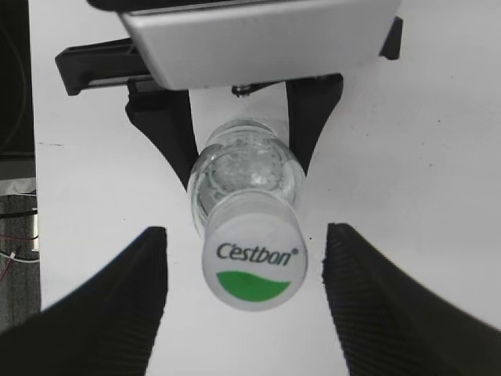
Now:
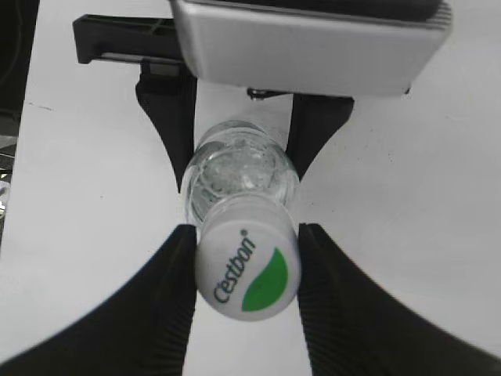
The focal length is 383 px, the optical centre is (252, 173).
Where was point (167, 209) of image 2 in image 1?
[186, 219]
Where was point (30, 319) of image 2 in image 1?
hidden
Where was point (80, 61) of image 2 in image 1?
[69, 93]
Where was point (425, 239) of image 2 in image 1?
[451, 205]
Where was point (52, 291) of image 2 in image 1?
hidden
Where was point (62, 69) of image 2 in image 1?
[63, 104]
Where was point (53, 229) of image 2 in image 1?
[83, 256]
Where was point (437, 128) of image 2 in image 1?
[442, 90]
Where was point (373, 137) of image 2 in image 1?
[376, 112]
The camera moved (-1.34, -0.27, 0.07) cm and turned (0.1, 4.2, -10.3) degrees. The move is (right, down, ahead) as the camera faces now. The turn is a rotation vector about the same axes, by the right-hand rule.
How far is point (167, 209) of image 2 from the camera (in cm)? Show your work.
Same point in image 1: (186, 219)
Lens distortion: small
With the camera's turn undone = (186, 219) rotated by (-0.1, -4.2, 10.3) degrees = (149, 205)
Parallax in x = 149 - 167 = -18 px
Pixels from centre = 149 - 252 = -103 px
Depth = (focal length * move right - pixels from centre * move ahead) / parallax = (383 * (-1.34) - (-103) * 0.07) / (-18) = (-513.22 - (-7.21)) / (-18) = -506.01 / (-18) = 28.1 cm
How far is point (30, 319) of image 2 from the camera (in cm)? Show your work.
Same point in image 1: hidden, so can't triangulate
Depth: about 29.5 cm
